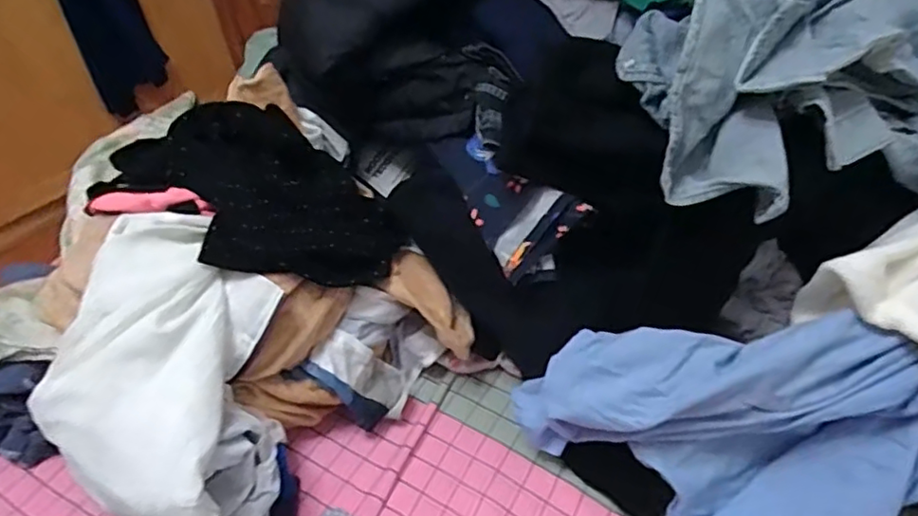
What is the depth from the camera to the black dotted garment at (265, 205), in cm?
67.7
